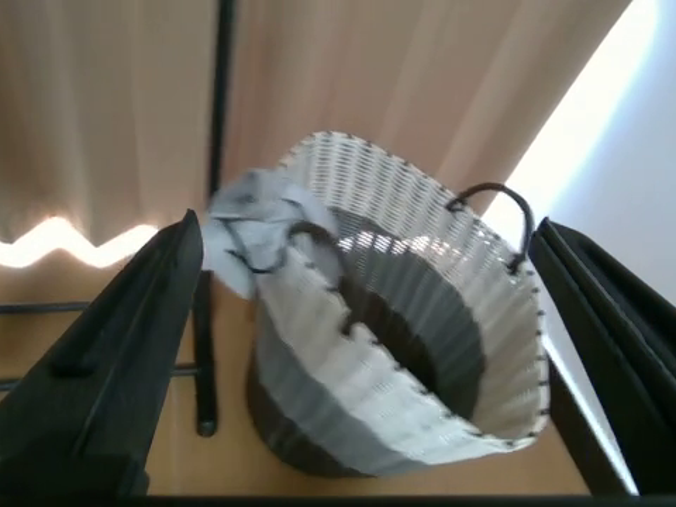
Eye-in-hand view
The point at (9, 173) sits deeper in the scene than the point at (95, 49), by 11.1 cm.
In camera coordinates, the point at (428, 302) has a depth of 82.4 cm.
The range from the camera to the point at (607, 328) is 10.5 cm.
